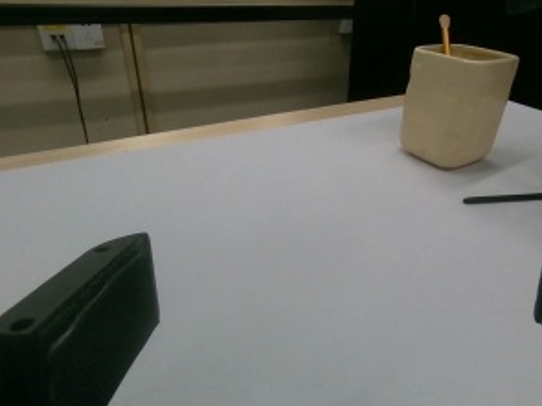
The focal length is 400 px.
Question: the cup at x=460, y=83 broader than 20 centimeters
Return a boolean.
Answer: false

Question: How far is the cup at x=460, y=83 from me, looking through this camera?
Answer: 14.5 inches

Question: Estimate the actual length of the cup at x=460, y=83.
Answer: 5.5 inches

